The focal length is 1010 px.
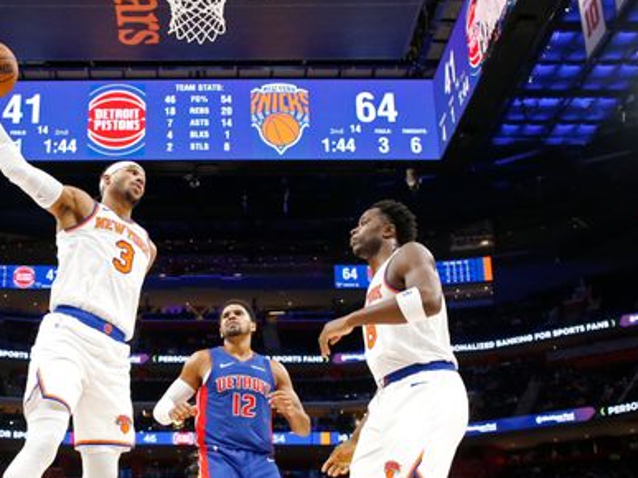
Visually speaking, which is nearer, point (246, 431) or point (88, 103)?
point (246, 431)

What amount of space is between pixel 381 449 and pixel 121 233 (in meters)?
1.82

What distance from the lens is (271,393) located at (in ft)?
20.3

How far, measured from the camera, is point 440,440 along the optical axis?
469 centimetres

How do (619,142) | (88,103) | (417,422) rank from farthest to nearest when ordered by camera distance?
(619,142)
(88,103)
(417,422)

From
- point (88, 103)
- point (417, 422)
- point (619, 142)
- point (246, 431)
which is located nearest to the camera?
point (417, 422)

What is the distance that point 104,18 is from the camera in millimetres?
18621

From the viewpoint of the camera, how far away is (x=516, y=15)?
17.6 meters

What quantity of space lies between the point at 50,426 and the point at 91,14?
1485 centimetres

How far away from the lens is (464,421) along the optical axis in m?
4.77

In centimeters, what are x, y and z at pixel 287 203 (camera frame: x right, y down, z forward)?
(-114, -127, 3640)

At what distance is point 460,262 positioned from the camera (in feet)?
118

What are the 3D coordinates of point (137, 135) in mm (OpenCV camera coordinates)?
(-3337, -1896, 18436)

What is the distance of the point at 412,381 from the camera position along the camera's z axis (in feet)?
15.9

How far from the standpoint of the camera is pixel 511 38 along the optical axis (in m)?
18.3

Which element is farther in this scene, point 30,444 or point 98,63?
point 98,63

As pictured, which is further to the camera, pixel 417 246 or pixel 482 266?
pixel 482 266

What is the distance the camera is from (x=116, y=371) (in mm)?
5200

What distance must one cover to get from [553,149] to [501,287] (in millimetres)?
9960

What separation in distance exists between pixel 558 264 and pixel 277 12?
21.8m

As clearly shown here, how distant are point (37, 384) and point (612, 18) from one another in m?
17.5

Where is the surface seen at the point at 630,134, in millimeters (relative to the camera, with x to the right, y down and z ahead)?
(9254, -3108, 31349)

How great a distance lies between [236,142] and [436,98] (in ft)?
13.1
